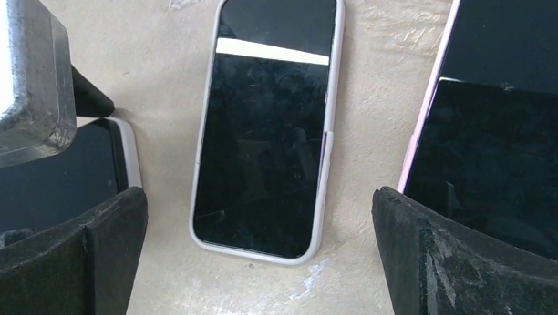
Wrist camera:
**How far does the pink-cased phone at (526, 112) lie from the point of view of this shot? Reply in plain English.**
Somewhere near 17.4 cm.

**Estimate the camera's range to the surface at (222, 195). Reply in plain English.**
Looks like 21.8 cm.

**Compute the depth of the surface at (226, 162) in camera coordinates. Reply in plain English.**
22.0 cm.

